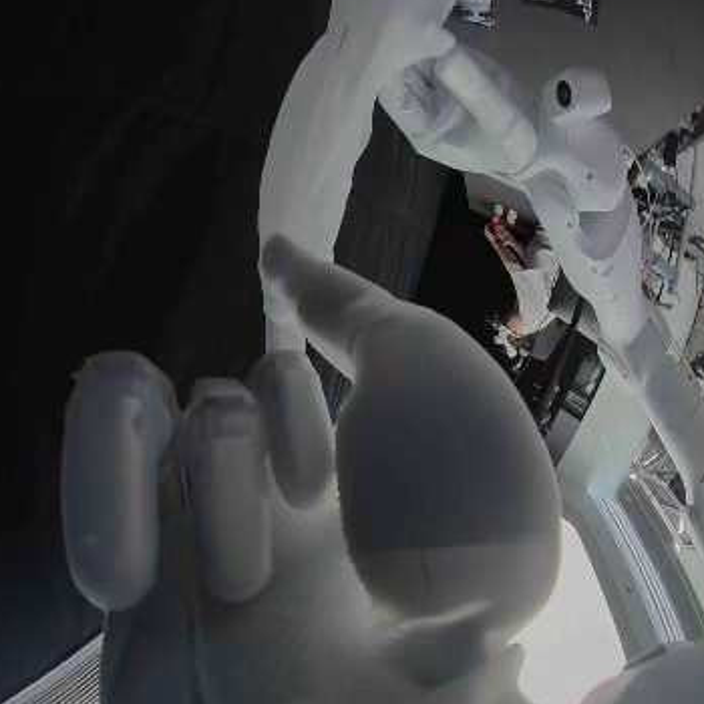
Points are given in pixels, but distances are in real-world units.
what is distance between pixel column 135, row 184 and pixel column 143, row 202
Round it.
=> Roughly 3 centimetres.
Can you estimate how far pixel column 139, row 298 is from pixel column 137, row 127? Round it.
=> Roughly 26 centimetres.
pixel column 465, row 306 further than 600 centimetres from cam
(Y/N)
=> N.
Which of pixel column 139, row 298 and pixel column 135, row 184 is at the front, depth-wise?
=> Pixel column 135, row 184.
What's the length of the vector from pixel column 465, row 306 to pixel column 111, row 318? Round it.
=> Roughly 273 centimetres.
